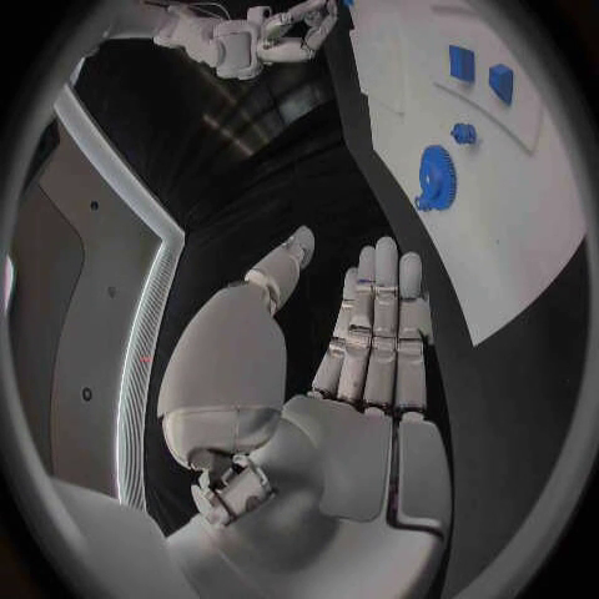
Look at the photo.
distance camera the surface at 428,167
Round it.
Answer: 6 in
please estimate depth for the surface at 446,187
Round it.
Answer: 5 in
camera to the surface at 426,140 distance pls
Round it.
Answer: 6 in
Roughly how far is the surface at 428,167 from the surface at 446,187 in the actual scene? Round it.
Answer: 1 in
